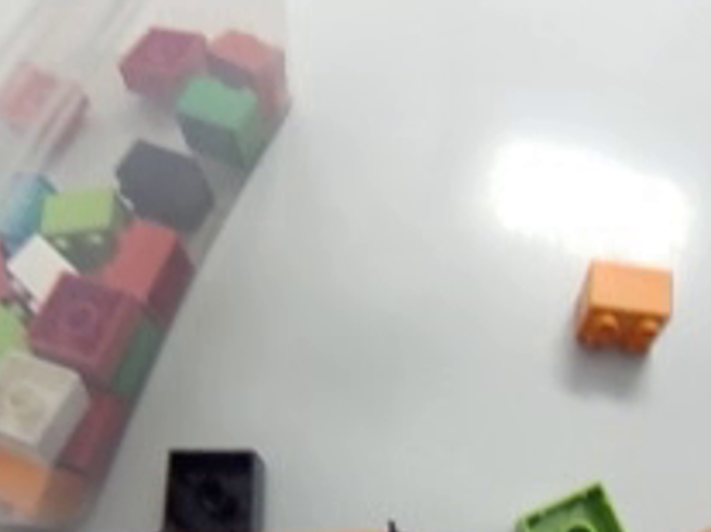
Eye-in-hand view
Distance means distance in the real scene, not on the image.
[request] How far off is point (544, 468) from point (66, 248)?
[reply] Estimated: 7.1 inches.
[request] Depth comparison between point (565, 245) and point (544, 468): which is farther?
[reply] That would be point (565, 245).
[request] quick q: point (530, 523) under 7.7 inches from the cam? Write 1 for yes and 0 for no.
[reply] 0
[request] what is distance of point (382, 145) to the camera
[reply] It's about 13.6 inches away.
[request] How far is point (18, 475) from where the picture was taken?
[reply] Looks like 8.9 inches.
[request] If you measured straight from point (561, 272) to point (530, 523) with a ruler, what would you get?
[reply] Around 4.1 inches, point to point.
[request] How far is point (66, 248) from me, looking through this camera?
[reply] I'd say 8.3 inches.
